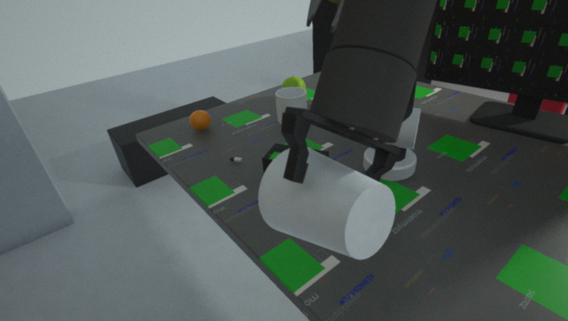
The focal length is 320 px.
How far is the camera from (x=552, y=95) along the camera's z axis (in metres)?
0.796

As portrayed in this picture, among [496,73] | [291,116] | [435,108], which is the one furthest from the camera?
[435,108]

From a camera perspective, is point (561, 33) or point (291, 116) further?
point (561, 33)

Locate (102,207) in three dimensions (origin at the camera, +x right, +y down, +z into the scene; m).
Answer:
(-1.159, 0.301, 2.058)

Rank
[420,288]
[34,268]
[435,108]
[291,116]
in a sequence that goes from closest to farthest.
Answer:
[291,116]
[420,288]
[435,108]
[34,268]

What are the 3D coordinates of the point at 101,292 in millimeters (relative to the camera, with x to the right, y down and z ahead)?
(-856, 620, 1514)

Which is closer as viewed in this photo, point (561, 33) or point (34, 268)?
point (561, 33)

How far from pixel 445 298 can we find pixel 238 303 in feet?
3.752

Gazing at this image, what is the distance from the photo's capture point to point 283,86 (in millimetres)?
1077

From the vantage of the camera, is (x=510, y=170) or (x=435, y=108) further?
(x=435, y=108)

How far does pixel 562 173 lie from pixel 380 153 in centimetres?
60.0

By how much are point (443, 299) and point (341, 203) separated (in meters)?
0.325

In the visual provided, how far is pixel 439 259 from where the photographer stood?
0.508m

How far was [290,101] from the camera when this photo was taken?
904 millimetres

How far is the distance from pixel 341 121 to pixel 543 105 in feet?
6.661

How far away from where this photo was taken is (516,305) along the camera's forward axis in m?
0.435

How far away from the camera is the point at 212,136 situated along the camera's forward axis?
917mm

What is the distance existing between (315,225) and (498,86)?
86.6 cm

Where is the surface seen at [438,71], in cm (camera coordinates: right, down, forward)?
(45.6, -26.4, 95.4)

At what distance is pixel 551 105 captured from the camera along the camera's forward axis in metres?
1.706

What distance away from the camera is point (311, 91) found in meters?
1.170

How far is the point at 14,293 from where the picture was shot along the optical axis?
1.541 meters

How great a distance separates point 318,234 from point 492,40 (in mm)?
857
